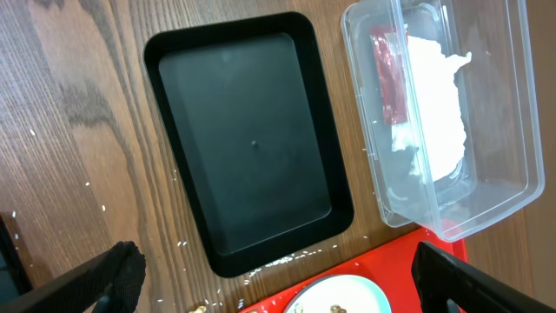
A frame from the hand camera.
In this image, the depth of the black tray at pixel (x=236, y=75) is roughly 341 mm.
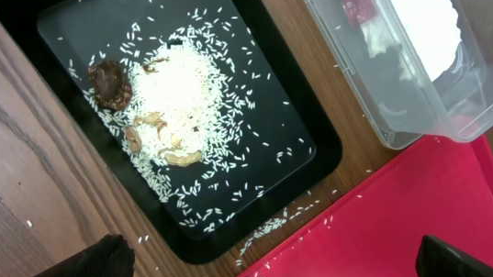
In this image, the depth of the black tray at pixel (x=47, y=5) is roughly 250 mm.
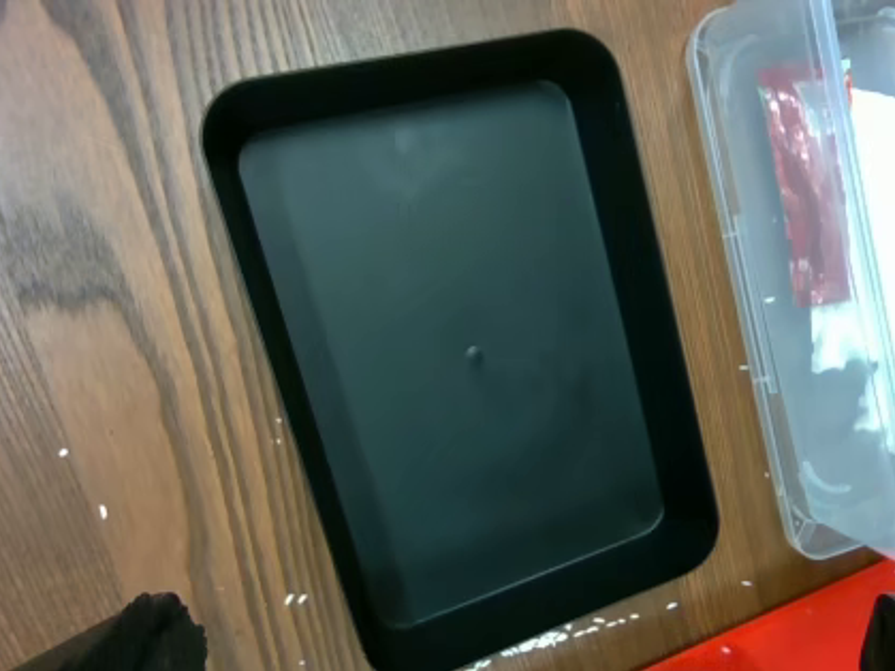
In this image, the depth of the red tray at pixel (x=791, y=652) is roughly 426 mm.
